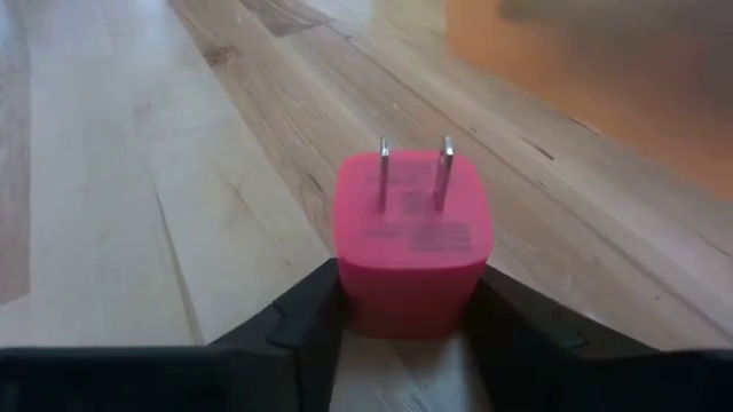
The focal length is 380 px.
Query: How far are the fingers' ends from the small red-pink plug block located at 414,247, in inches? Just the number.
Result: 1.4
